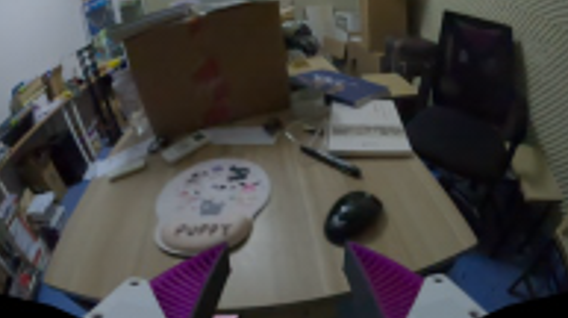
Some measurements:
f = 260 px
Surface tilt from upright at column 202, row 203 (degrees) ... 89
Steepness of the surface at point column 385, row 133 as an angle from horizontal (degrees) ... 1
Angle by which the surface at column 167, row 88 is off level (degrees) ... 88
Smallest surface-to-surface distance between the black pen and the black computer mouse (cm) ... 9
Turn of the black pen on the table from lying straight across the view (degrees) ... 48
